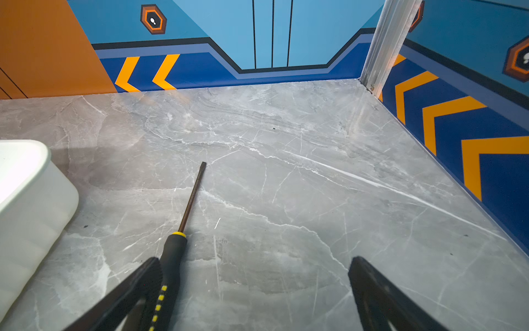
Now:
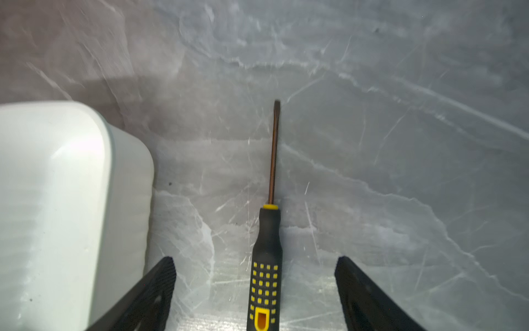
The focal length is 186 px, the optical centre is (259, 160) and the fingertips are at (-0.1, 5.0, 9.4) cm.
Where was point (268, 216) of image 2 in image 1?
[175, 240]
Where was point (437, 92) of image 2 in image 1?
[311, 158]
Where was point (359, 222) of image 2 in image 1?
[260, 250]
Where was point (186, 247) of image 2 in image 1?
[71, 294]
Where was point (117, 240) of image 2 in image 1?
out of view
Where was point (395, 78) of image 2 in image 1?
[285, 151]
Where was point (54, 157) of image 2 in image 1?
out of view
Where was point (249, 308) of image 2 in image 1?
out of view
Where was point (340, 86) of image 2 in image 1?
[250, 155]
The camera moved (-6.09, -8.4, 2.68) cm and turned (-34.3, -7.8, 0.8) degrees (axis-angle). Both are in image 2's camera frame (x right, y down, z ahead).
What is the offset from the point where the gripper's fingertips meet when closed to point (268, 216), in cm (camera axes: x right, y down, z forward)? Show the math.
Match in image 1: (175, 240)
Lens distortion: small
With the camera's turn undone = (175, 240) rotated by (34.3, 7.8, -0.8) degrees = (209, 124)
Disparity in y = 124 - 216 = -92 px
Pixels from centre = 124 - 160 = -36 px
Depth = (focal length * move down - pixels from centre * move ahead) / disparity = (186 * (-8.4) - (-36) * 2.68) / (-92) = (-1562.4 - (-96.48)) / (-92) = -1465.92 / (-92) = 15.9 cm
Right of the camera: about 0.7 cm
Down from the camera: about 4.4 cm
Offset = (right, down, depth) - fingertips = (0.7, 4.4, 15.9) - (-0.1, 5.0, 9.4) = (0.8, -0.6, 6.5) cm
Would the fingertips close on that exact spot? no
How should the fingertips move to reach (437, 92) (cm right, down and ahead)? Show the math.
Match in image 1: (311, 158)
Lens distortion: small
With the camera's turn undone = (311, 158) rotated by (34.3, 7.8, -0.8) degrees = (355, 25)
Disparity in x = 355 - 437 = -82 px
Pixels from centre = 355 - 259 = 96 px
Depth = (focal length * move right - pixels from centre * move ahead) / disparity = (186 * (-6.09) - 96 * 2.68) / (-82) = (-1132.74 - 257.28) / (-82) = -1390.02 / (-82) = 17.0 cm
Right of the camera: about 16.3 cm
Down from the camera: about -5.9 cm
Offset = (right, down, depth) - fingertips = (16.3, -5.9, 17.0) - (-0.1, 5.0, 9.4) = (16.4, -10.9, 7.6) cm
Would the fingertips close on that exact spot? no
